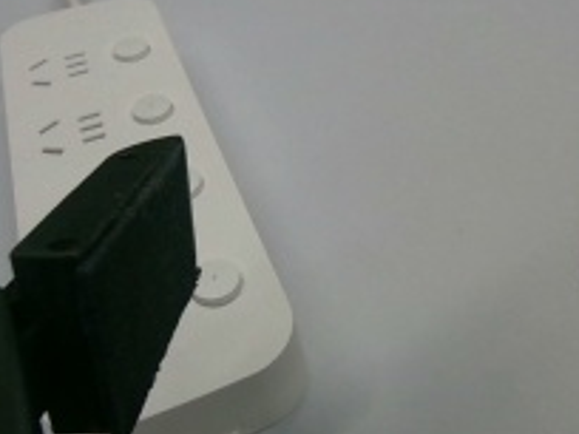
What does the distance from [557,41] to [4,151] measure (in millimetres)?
259

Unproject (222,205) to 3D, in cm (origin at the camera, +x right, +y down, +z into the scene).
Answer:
(-2.0, -0.4, 19.3)

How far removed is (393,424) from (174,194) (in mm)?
103

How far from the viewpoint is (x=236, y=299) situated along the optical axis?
169mm

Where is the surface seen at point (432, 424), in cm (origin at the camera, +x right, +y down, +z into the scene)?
(4.0, 5.7, 16.8)

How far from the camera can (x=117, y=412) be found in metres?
0.082

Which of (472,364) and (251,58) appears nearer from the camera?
(472,364)

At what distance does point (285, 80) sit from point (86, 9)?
0.303ft

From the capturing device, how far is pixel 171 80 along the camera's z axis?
0.781ft

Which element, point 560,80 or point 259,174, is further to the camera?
point 560,80

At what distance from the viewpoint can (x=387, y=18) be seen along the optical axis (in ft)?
1.043

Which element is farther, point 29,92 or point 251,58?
point 251,58

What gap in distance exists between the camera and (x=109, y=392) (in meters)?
0.080

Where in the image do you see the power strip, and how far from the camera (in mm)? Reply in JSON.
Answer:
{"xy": [168, 154], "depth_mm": 103}

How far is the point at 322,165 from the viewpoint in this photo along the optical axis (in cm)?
24.6

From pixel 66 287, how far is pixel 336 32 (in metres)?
0.263

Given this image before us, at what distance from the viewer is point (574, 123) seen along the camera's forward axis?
247 millimetres

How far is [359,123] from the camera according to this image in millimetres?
261
